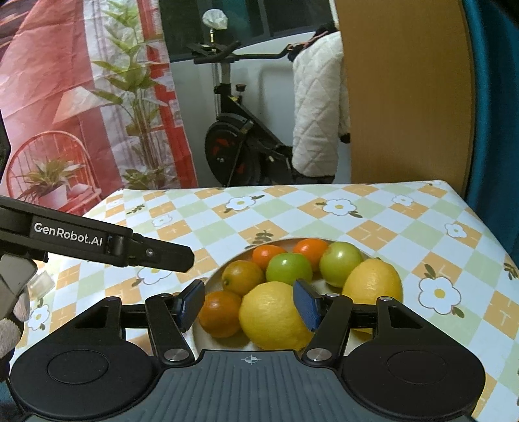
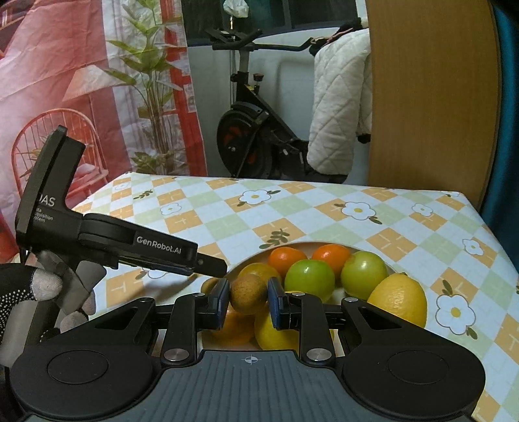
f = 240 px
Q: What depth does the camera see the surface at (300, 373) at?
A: ~51 mm.
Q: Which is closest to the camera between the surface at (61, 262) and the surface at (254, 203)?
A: The surface at (61, 262).
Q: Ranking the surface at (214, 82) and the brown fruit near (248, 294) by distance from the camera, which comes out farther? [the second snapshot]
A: The surface at (214, 82).
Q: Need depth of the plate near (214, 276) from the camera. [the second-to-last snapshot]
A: ~256 mm.
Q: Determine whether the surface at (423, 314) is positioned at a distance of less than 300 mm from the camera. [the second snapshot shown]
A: Yes.
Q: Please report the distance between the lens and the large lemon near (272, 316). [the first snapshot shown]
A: ~166 mm.
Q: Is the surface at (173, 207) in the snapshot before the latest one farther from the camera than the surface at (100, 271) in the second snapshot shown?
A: Yes.
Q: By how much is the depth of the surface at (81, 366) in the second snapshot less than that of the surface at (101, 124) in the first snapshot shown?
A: 783 mm.
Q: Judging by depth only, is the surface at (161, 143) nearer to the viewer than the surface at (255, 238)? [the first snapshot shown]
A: No.
